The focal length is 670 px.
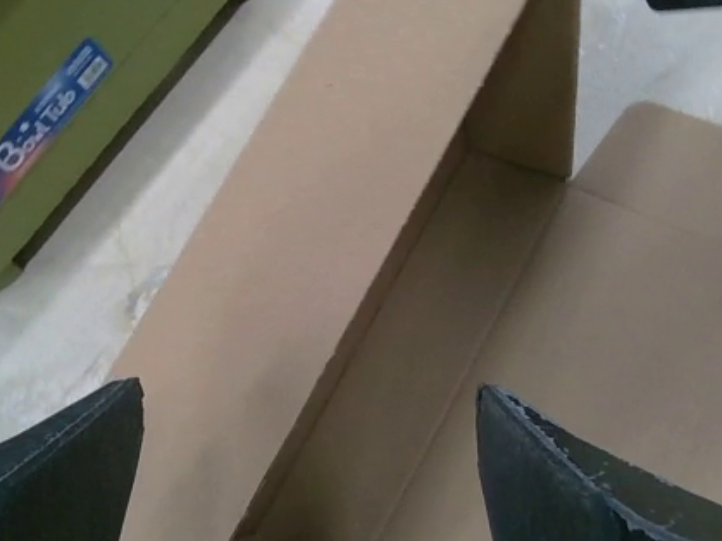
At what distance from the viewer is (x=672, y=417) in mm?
322

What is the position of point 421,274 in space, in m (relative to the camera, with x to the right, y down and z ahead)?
(0.033, 0.003, 0.371)

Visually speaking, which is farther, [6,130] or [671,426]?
[6,130]

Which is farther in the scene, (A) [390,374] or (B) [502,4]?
(A) [390,374]

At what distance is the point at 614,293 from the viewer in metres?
0.346

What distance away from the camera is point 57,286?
1.386 feet

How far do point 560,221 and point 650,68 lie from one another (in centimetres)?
10.5

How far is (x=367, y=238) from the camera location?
189mm

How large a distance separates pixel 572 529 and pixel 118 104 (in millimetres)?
387

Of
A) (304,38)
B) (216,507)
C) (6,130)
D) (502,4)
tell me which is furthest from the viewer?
(304,38)

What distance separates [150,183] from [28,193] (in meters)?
0.075

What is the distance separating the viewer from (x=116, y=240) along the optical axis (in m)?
0.424

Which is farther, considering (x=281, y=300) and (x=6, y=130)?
(x=6, y=130)

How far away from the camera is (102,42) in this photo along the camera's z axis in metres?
0.368

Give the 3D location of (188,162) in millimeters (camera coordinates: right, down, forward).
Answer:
(-111, -69, 431)

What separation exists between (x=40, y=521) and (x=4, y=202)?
329mm

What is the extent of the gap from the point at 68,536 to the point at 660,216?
1.082 ft

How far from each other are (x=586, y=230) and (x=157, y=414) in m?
0.255

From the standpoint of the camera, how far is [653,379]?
1.079 ft

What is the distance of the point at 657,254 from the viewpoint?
1.142 ft

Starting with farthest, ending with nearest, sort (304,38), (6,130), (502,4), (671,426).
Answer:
(304,38) > (6,130) > (671,426) > (502,4)

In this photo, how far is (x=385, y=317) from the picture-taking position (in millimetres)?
368

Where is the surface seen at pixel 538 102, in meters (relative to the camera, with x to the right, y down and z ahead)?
(0.081, -0.077, 0.312)
